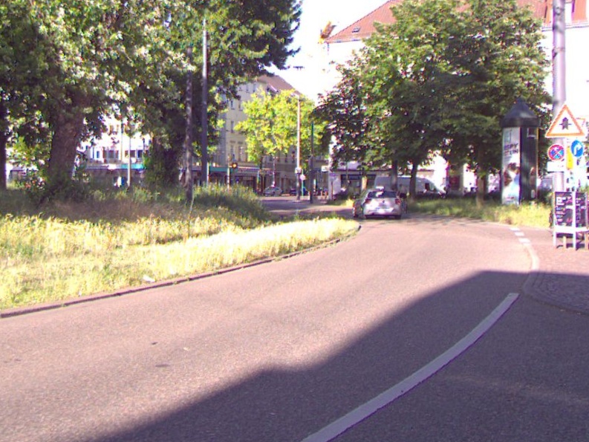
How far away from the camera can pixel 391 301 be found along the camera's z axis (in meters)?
9.32

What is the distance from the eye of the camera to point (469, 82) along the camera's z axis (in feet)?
129

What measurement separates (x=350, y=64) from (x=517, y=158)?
78.5 feet

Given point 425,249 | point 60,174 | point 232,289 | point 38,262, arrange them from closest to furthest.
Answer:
point 232,289
point 38,262
point 425,249
point 60,174

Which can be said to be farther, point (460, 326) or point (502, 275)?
point (502, 275)

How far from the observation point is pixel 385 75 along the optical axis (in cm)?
4923

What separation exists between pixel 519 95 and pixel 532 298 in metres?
31.2

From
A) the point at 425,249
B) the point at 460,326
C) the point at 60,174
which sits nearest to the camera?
the point at 460,326

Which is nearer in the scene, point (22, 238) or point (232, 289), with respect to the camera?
point (232, 289)

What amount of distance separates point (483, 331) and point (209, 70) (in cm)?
4008

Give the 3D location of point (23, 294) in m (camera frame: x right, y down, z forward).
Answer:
(-3.36, 0.90, 8.72)

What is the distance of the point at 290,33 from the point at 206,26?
12051 millimetres

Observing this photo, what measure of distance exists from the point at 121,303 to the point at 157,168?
42.0 m

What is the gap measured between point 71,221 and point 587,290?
10.5 metres

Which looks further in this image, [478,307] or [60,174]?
[60,174]

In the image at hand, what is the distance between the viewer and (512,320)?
843 cm

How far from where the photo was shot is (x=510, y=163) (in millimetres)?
36402

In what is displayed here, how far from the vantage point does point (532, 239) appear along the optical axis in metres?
19.2

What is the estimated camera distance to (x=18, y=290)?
8.95 m

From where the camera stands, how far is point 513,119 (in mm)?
36207

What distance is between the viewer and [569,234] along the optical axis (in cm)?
2154

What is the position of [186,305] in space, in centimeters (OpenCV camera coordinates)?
(-126, 95, 853)

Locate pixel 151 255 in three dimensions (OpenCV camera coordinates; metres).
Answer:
(-2.44, 0.57, 12.34)
